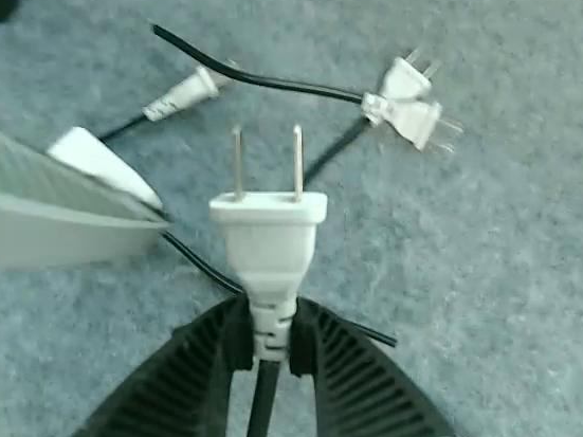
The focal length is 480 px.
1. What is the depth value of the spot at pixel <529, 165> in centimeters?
25.8 centimeters
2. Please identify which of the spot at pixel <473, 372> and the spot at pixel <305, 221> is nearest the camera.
The spot at pixel <305, 221>
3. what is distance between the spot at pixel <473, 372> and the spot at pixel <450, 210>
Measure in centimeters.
8.1 centimeters
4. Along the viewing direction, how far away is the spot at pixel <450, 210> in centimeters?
24.8 centimeters
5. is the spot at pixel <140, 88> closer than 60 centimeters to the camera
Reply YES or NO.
YES
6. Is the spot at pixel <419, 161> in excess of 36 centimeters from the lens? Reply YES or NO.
NO
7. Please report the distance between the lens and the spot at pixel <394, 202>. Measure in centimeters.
24.8 centimeters
